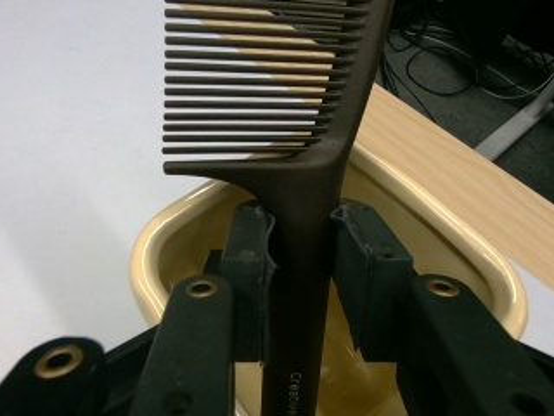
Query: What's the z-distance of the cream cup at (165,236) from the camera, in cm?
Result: 9.6 cm.
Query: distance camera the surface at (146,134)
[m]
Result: 0.261 m.
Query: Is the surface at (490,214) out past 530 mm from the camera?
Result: Nope.
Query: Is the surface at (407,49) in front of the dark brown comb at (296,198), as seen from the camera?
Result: Nope.
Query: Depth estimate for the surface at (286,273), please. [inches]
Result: 3.8 in.
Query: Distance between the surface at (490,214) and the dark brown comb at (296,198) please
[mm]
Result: 248 mm.
